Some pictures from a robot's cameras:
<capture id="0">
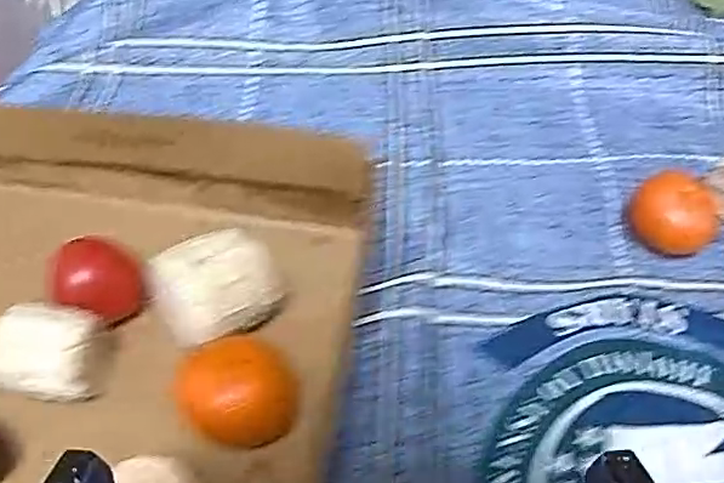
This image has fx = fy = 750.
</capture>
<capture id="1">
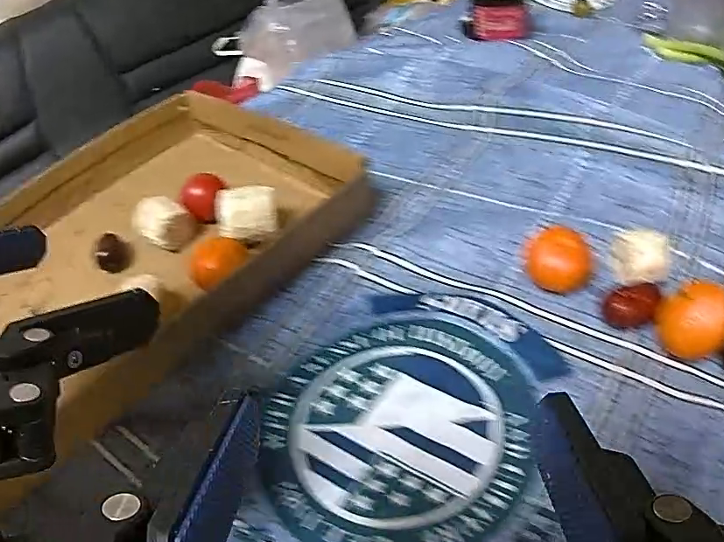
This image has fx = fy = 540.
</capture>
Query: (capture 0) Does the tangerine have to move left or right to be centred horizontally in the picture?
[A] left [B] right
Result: B
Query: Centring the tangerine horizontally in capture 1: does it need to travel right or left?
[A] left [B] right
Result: A
